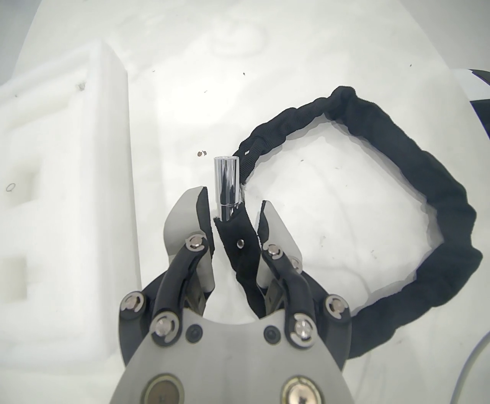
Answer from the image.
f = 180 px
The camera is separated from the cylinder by one hundred twenty-eight millimetres.
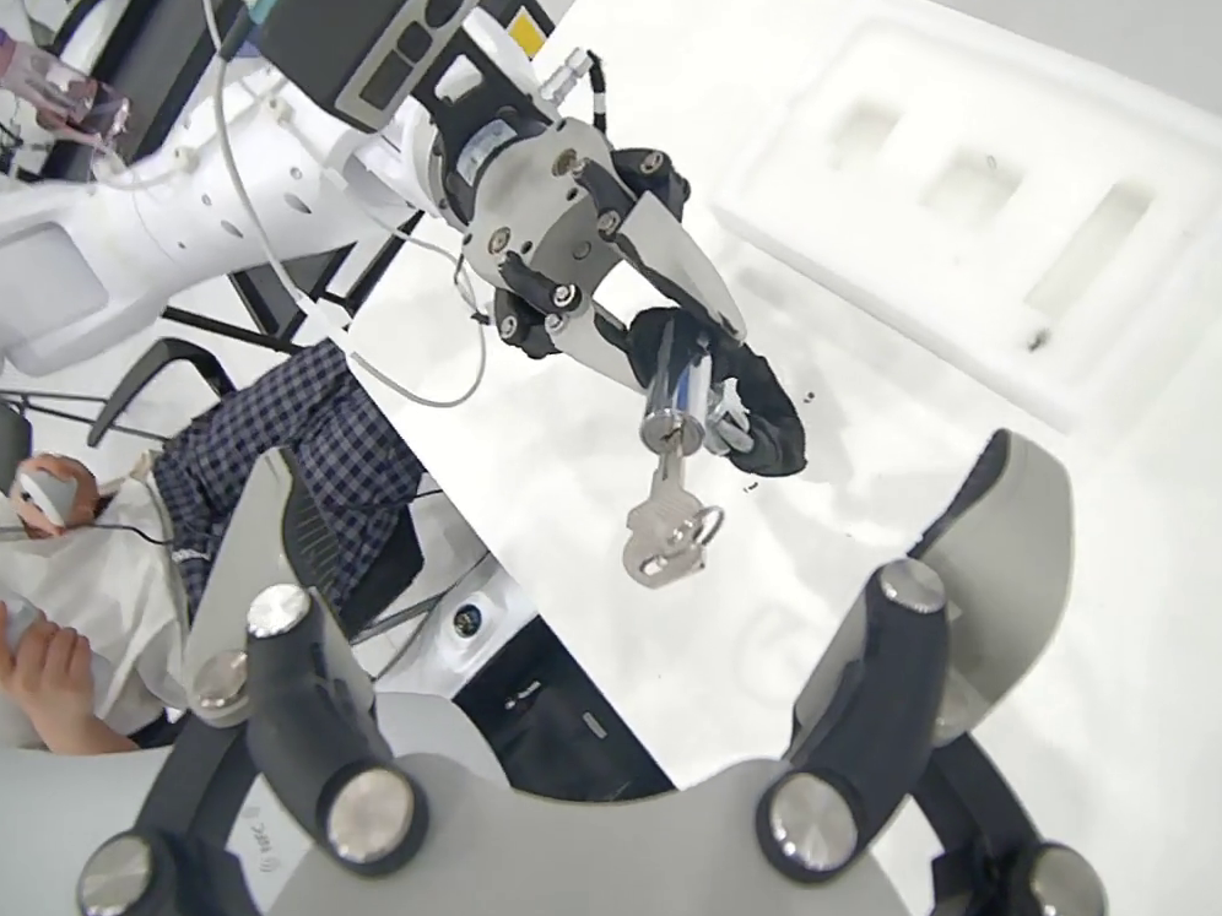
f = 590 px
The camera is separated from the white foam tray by three hundred seventy-three millimetres.
